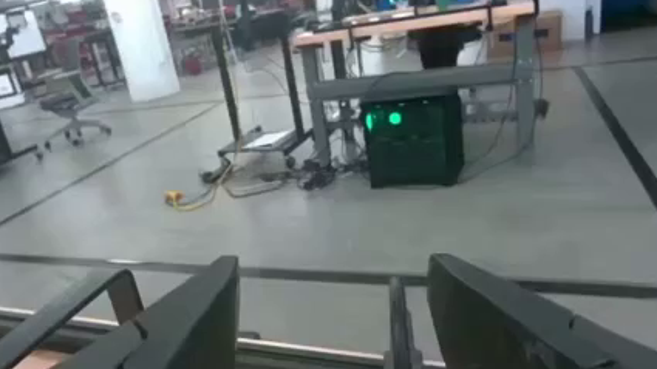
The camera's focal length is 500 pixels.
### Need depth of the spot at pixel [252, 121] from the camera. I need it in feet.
12.7 ft

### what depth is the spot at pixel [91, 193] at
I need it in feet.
10.5 ft

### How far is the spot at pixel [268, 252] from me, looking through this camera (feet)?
6.8 ft

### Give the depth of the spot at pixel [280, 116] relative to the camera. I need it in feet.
12.8 ft

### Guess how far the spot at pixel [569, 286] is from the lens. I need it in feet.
5.2 ft

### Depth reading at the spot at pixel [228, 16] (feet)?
9.3 ft

